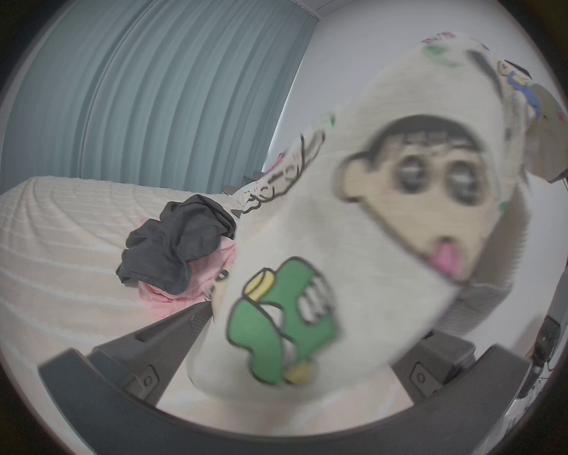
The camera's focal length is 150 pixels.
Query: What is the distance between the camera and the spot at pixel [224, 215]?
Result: About 14.6 inches.
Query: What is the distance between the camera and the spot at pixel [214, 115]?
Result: About 41.0 inches.
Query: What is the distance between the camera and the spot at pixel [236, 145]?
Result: About 51.7 inches.
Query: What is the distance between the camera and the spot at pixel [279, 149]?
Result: About 51.1 inches.
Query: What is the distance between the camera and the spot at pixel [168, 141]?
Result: About 37.0 inches.
